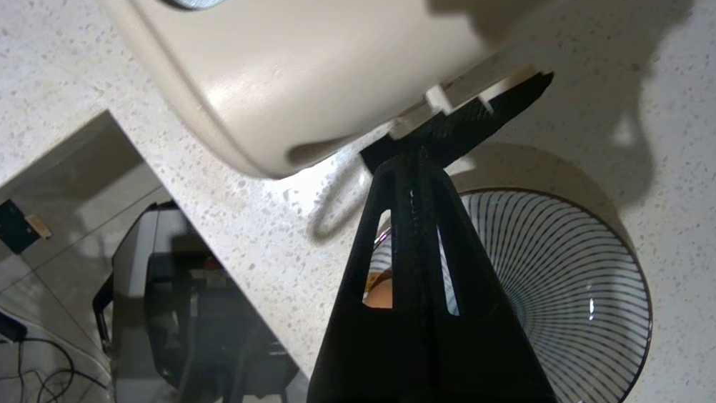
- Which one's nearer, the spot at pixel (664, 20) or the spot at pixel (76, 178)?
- The spot at pixel (664, 20)
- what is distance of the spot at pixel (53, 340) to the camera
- Around 1294mm
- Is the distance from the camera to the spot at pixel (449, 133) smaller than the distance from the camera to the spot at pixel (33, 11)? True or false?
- True
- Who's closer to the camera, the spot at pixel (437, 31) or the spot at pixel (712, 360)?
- The spot at pixel (437, 31)
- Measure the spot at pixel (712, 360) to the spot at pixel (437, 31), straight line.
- Around 326mm
